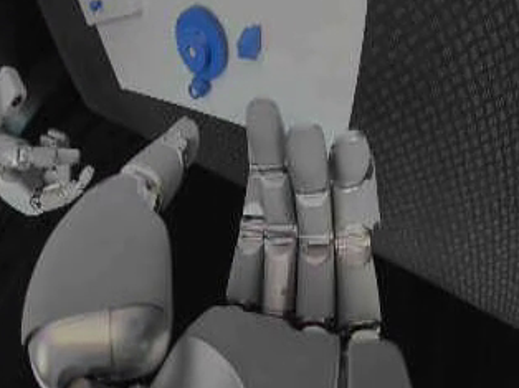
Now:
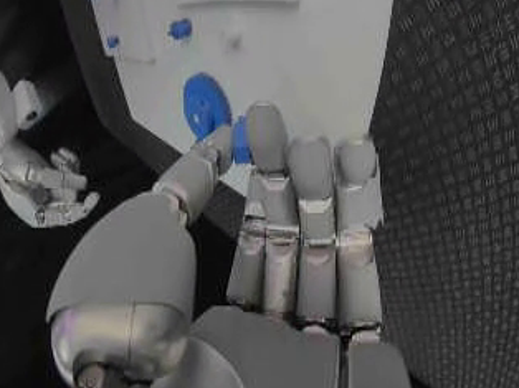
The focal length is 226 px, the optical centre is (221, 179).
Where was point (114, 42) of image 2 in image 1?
[97, 5]
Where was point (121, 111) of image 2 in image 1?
[108, 81]
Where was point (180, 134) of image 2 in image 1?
[174, 80]
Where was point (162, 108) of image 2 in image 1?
[153, 58]
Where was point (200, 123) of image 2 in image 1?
[197, 55]
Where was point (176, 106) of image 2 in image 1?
[167, 50]
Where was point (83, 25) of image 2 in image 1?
[60, 5]
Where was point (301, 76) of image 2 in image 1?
out of view
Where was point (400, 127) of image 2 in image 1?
[395, 9]
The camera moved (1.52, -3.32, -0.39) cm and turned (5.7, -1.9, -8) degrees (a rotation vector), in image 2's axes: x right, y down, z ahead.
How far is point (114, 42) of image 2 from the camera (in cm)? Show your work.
Same point in image 1: (97, 5)
Lens distortion: too large to triangulate
Estimated depth ≈ 26.0 cm
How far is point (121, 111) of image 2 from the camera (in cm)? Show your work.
Same point in image 1: (108, 81)
Lens distortion: too large to triangulate
Estimated depth ≈ 47.4 cm
